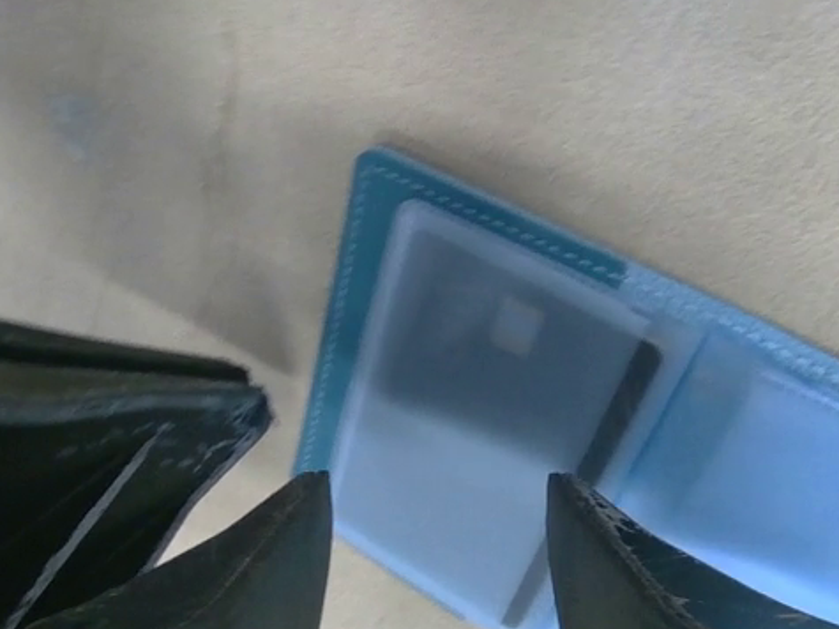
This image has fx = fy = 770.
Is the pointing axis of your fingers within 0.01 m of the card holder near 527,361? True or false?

False

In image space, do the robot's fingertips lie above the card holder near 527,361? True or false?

False

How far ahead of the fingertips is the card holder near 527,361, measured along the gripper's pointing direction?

About 0.025 m

